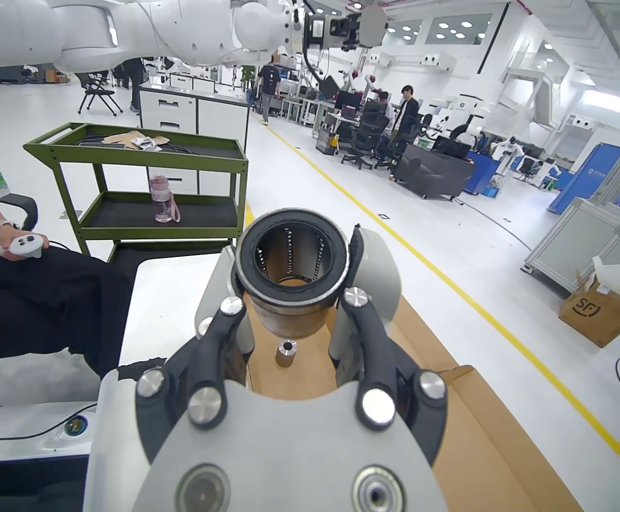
Q1. Work out how far the spot at pixel (546, 279) is from the camera's viewpoint. (Unit: meters) Round it.
A1. 2.0 m

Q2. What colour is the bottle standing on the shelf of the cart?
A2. The bottle is pink.

Q3. What's the distance from my viewpoint to the bushing seen at (286, 352)? (Unit: meters) Round it.
A3. 0.4 m

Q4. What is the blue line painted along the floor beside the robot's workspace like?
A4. The long line painted on the floor is yellow, not blue.

Q5. What is the distance between the camera and the green cart seen at (139, 160)? (Unit: meters) Round it.
A5. 0.8 m

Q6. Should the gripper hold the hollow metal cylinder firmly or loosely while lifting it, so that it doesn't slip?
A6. Firmly

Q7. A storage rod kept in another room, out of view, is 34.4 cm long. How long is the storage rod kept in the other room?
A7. 34.4 cm

Q8. Please determine how far apart the green cart seen at (139, 160) and the bushing seen at (286, 352) are. (Unit: meters) Round it.
A8. 0.8 m

